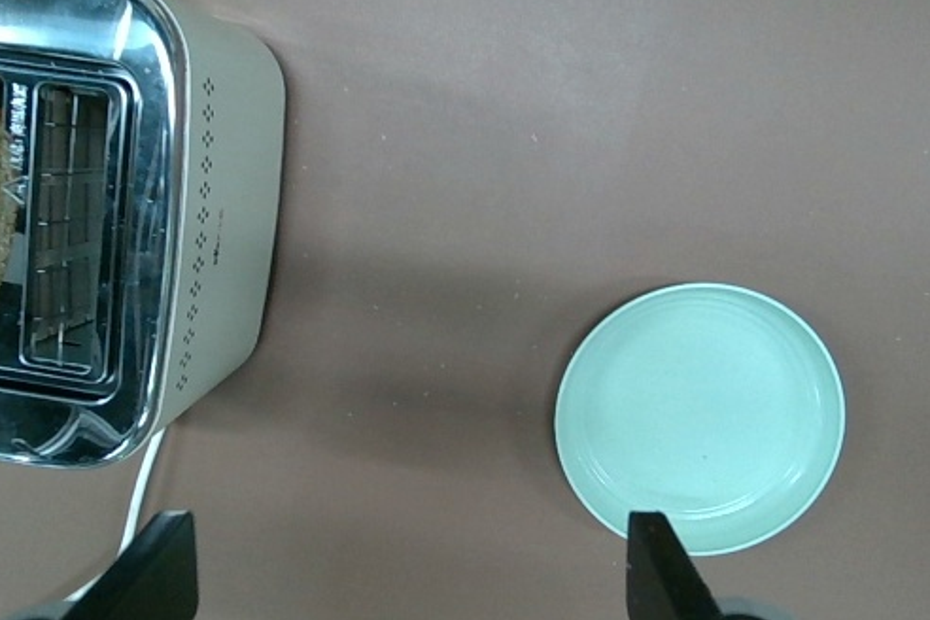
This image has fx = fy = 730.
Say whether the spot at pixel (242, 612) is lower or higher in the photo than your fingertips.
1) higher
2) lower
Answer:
2)
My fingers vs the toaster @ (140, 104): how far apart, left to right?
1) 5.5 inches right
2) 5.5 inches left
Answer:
2)
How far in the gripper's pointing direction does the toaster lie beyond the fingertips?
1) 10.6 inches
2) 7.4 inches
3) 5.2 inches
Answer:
2)
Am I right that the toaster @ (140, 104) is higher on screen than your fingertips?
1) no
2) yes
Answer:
2)
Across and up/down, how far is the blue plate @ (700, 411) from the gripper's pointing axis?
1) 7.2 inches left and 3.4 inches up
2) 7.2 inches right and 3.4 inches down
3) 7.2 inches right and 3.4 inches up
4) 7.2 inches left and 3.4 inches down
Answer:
2)
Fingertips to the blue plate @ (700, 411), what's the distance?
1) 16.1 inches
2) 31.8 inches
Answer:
1)
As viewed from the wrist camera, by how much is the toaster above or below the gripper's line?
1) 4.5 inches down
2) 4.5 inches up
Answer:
2)
